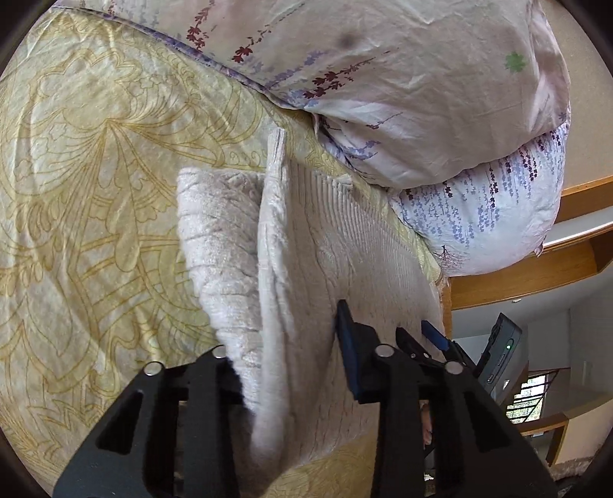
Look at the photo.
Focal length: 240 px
larger camera distance the spot at pixel [419, 193] or the spot at pixel [203, 205]: The spot at pixel [419, 193]
estimated depth of the spot at pixel [421, 386]: 6.2 cm
camera depth of the spot at pixel [117, 300]: 7.3 cm
closest to lens, the spot at pixel [338, 263] or the spot at pixel [465, 279]: The spot at pixel [338, 263]
the spot at pixel [471, 246] depth: 37.8 cm
